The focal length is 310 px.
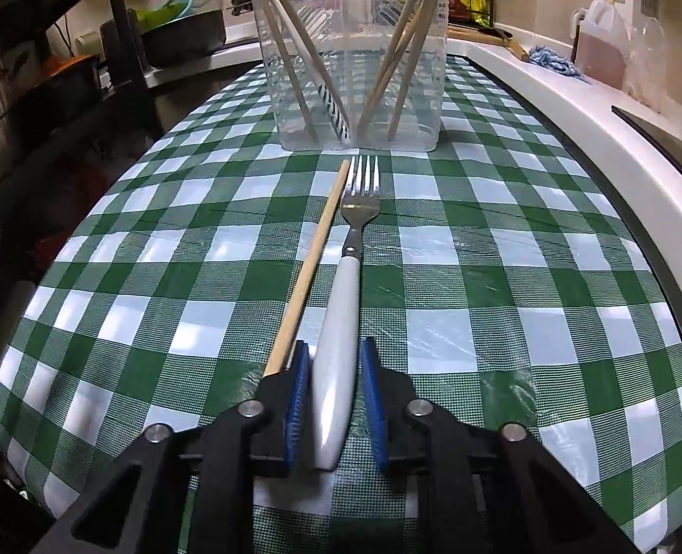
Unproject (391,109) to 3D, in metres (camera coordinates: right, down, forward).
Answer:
(0.041, -0.133, 0.220)

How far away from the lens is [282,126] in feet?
0.80

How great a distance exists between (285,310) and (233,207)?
10.0 cm

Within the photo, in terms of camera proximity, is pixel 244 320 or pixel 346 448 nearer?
pixel 346 448

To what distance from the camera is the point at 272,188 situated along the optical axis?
0.701 feet

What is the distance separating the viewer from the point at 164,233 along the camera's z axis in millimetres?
192

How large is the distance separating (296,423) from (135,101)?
893 millimetres

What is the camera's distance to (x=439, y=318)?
13.8cm

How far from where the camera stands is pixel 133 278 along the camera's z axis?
16.7 centimetres

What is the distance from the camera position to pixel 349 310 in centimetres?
13.5

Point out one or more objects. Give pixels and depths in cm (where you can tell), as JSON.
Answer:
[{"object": "clear container", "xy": [352, 60]}, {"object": "chopstick", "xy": [307, 273], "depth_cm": 15.5}]

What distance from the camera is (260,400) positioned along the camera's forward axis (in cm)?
8.6

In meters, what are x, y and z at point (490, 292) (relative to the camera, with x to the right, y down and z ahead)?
(0.075, 0.008, 0.144)

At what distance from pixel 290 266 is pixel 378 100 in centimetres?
15.5

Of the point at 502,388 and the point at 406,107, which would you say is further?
the point at 406,107

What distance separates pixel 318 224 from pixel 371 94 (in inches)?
4.83

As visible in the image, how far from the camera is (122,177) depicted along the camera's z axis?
266 mm

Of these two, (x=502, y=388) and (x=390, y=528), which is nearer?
(x=390, y=528)
